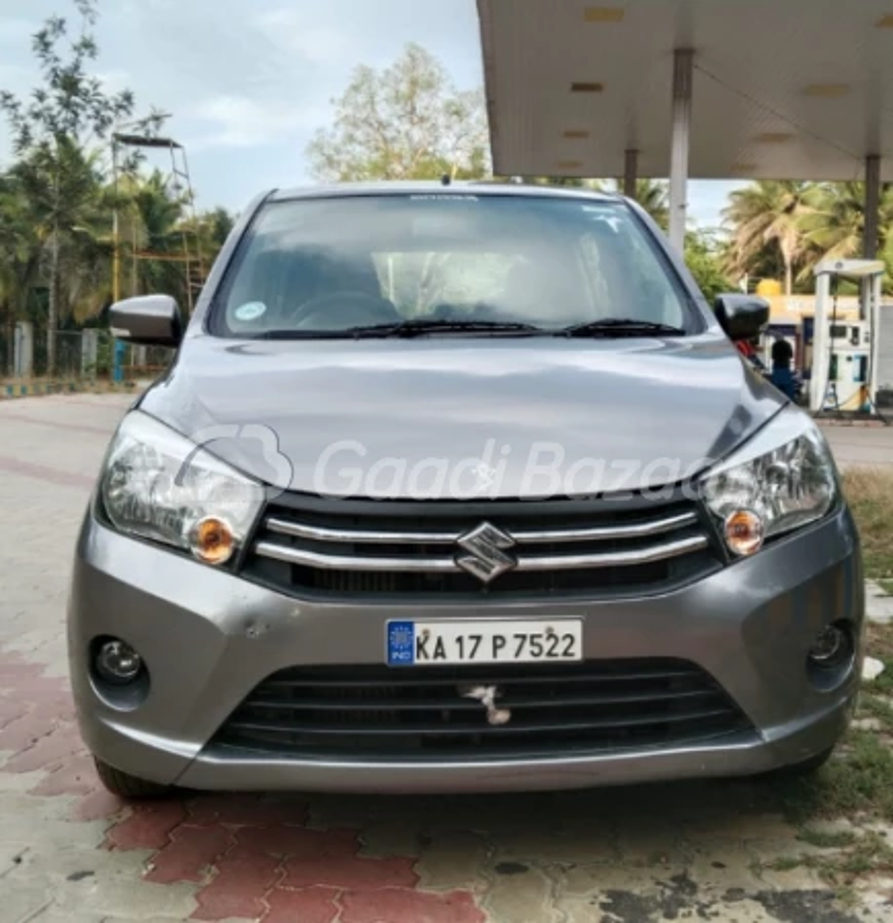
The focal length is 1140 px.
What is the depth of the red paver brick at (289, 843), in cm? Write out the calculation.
Edges: (235, 837), (359, 846)
Actual size ≈ 29.4 cm
Apparent size = √((359 - 235)² + (846 - 837)²) = 124 px
Depth = focal length · actual size / apparent size = 1140 · 29.4 / 124 = 270.3 cm
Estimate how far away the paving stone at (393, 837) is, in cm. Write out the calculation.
Edges: (361, 840), (419, 840)
Actual size ≈ 13.7 cm
Apparent size = 419 - 361 = 58 px
Depth = focal length · actual size / apparent size = 1140 · 13.7 / 58 = 269.3 cm
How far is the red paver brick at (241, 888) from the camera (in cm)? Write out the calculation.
Edges: (199, 890), (270, 890)
Actual size ≈ 15.4 cm
Apparent size = 270 - 199 = 71 px
Depth = focal length · actual size / apparent size = 1140 · 15.4 / 71 = 247.3 cm
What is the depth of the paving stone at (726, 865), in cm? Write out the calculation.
Edges: (686, 870), (757, 870)
Actual size ≈ 16.1 cm
Apparent size = 757 - 686 = 71 px
Depth = focal length · actual size / apparent size = 1140 · 16.1 / 71 = 258.5 cm
